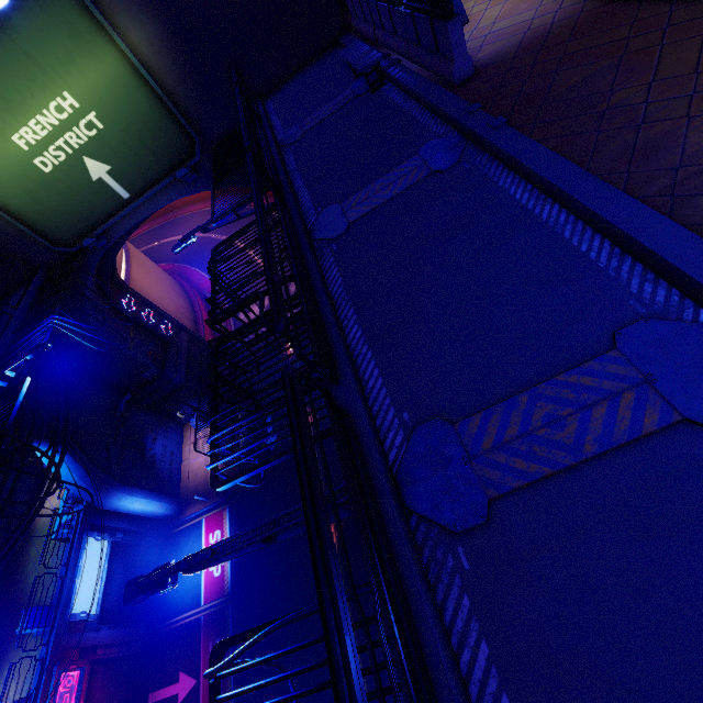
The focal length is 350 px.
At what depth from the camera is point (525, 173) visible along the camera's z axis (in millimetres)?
4949

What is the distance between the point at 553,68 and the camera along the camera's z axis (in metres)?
5.84

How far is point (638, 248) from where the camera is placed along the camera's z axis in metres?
3.63

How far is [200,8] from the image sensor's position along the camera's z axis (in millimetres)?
11062

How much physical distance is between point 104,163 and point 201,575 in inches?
782

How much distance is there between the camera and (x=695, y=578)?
2371 mm

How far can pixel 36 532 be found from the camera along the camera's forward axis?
19.8m

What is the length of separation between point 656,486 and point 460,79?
301 inches

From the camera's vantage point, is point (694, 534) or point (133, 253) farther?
point (133, 253)

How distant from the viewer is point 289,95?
39.1 ft

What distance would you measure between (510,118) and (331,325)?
4.49 m

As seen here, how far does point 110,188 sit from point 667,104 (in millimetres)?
16271

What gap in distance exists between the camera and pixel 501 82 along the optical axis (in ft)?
20.7

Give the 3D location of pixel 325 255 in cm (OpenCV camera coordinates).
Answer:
(-46, -170, 620)

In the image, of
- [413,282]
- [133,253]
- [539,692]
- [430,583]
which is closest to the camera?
[539,692]

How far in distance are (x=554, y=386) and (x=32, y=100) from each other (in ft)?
54.3

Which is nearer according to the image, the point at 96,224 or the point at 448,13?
the point at 448,13

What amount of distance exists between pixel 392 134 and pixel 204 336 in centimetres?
2470

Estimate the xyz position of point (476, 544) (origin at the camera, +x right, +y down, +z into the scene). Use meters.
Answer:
(1.07, 1.66, 3.03)

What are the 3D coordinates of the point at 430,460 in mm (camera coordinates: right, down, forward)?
(789, 1098, 3531)

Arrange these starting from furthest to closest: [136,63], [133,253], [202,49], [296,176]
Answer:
[133,253], [202,49], [136,63], [296,176]

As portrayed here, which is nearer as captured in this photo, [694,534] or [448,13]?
[694,534]

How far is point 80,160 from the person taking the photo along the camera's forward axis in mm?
12578
